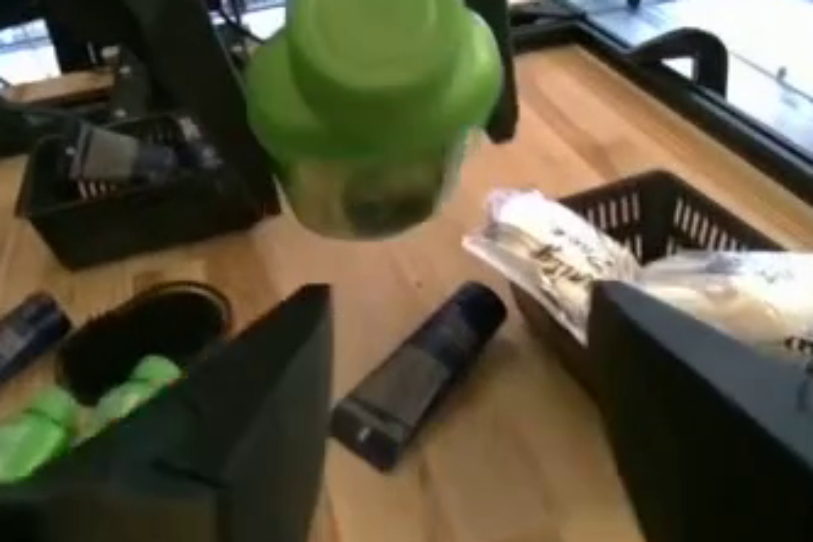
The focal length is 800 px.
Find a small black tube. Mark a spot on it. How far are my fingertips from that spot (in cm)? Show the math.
Where the fingertips would meet: at (475, 308), depth ≈ 10.9 cm
Small black tube: at (379, 416), depth ≈ 35.6 cm
Forward = object depth - fingertip depth = 35.6 - 10.9 = 24.7 cm
Right of the fingertips ≈ -1.9 cm
Down from the fingertips ≈ 9.1 cm
Straight-line distance = √(forward² + right² + down²) = √(24.7² + (-1.9)² + 9.1²) = 26.4 cm
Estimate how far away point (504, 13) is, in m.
0.145
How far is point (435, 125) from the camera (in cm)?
11.4
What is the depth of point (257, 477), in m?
0.067
